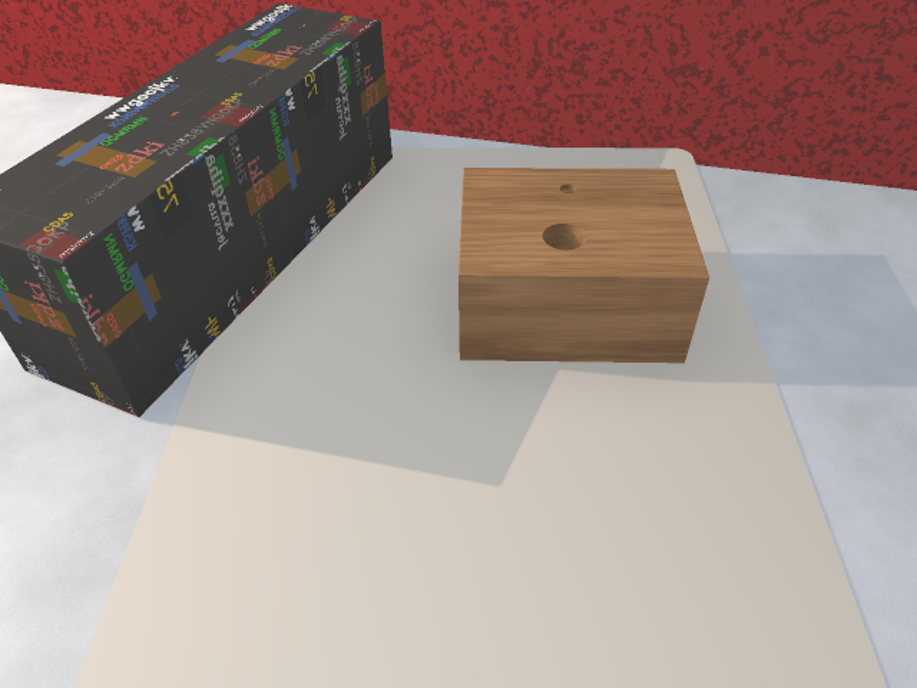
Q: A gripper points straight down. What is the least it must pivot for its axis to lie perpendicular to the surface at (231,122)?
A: 1 deg
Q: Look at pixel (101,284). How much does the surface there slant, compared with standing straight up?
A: 0 deg
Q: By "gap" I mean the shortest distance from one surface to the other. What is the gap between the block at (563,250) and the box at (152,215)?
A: 85 millimeters
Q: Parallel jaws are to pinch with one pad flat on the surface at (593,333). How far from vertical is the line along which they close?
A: 90 deg
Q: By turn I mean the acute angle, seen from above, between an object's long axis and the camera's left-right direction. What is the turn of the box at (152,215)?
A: 65 deg
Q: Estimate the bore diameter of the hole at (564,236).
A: 20 millimeters
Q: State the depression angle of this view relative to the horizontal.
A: 45 deg
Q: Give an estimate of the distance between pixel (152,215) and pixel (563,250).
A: 179 millimeters
